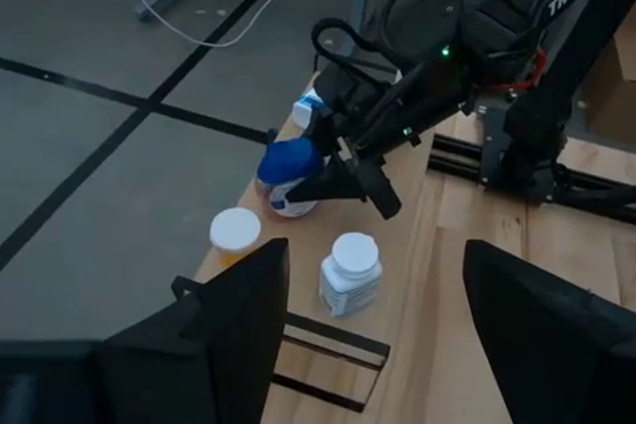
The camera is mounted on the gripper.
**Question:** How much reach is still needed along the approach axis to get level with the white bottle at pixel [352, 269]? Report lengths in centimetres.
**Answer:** 21.4 cm

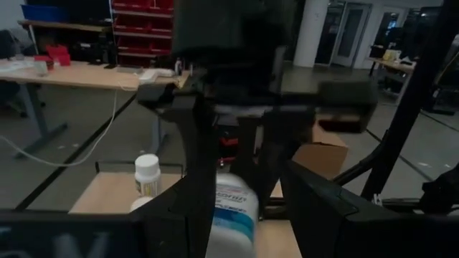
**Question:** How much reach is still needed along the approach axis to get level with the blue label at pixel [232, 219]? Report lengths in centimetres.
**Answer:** 2.0 cm

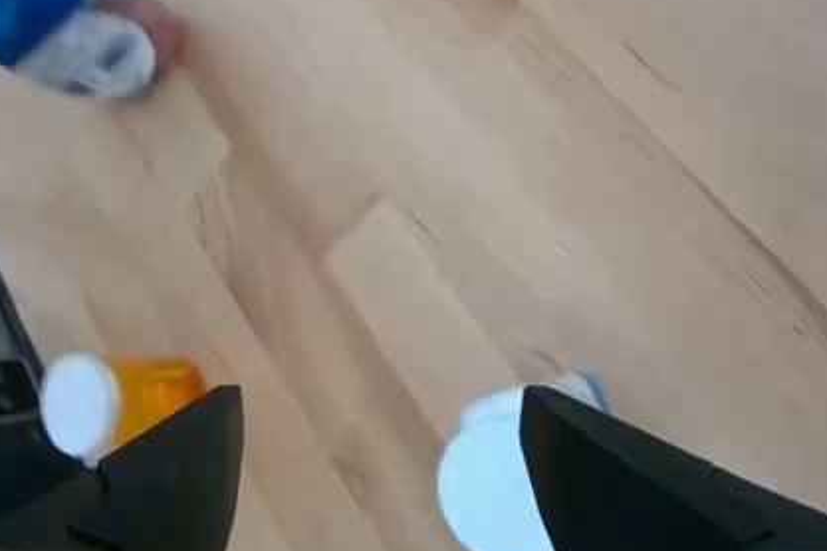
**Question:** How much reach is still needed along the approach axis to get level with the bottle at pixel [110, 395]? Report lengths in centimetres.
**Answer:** 15.0 cm

